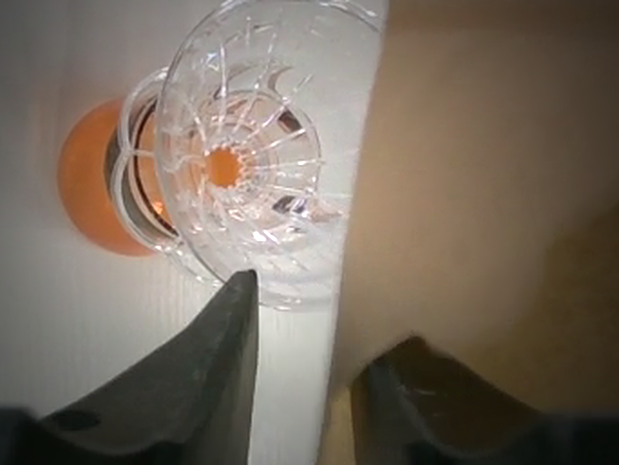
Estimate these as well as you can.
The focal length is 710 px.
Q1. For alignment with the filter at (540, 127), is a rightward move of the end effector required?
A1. Yes.

